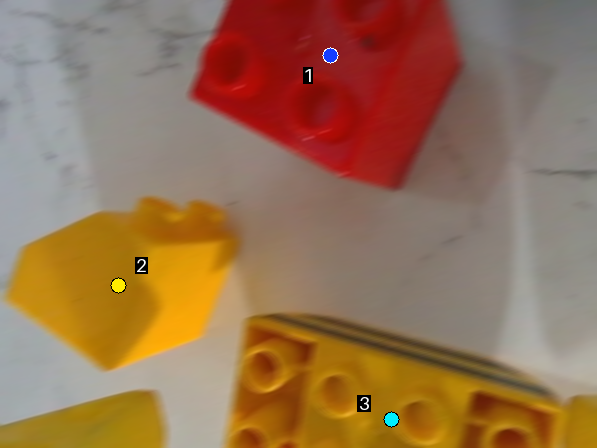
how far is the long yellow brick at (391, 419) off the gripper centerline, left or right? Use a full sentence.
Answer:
Lining my fingers up with the long yellow brick at (391, 419) takes a sideways move of 0.5 centimetres right.
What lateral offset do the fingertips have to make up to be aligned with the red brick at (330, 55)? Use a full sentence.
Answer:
The left/right gap between the gripper fingers and the red brick at (330, 55) measures 0.5 centimetres left.
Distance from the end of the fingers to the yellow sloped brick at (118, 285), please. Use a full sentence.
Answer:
The yellow sloped brick at (118, 285) sits 5.5 centimetres from the gripper's fingertips.
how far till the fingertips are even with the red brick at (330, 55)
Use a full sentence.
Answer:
Along the tool axis, the red brick at (330, 55) sits beyond the tool tip by 0.5 centimetres.
